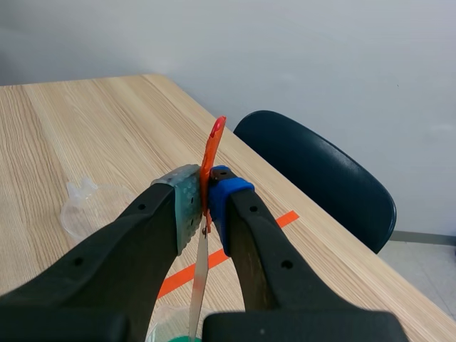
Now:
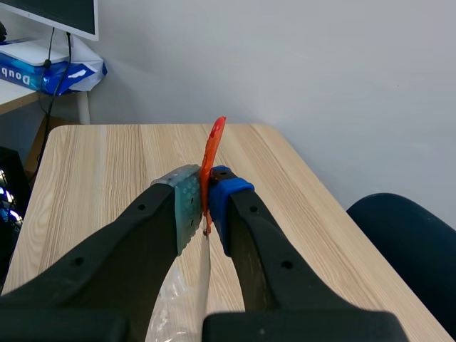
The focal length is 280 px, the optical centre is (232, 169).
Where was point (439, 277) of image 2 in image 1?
[299, 162]
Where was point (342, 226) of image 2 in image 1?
[229, 142]
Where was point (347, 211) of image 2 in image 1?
[233, 132]
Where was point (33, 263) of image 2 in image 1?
out of view
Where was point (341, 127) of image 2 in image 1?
[223, 68]
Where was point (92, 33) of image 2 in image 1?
out of view
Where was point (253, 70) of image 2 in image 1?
[133, 21]
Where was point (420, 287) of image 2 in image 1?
[289, 173]
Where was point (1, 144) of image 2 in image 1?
out of view
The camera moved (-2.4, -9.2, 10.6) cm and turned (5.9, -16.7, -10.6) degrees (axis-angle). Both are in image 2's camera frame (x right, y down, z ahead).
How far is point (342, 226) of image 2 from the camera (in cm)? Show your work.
Match in image 1: (229, 142)
Lens distortion: small
Without the rotation = (229, 142) rotated by (-5.9, 16.7, 10.6) degrees = (315, 178)
Shift in y = 178 - 226 = -48 px
Pixels from centre = 178 - 169 = 9 px
Depth = (focal length · move down - pixels from centre · move ahead) / shift = (280 · (-9.2) - 9 · 10.6) / (-48) = (-2576 - 95.4) / (-48) = -2671.4 / (-48) = 55.7 cm
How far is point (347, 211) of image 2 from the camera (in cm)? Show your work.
Match in image 1: (233, 132)
Lens distortion: small
Without the rotation = (233, 132) rotated by (-5.9, 16.7, 10.6) degrees = (321, 169)
Shift in y = 169 - 211 = -42 px
Pixels from centre = 169 - 169 = 0 px
Depth = (focal length · move down - pixels from centre · move ahead) / shift = (280 · (-9.2) - 0 · 10.6) / (-42) = (-2576 - 0) / (-42) = -2576 / (-42) = 61.3 cm
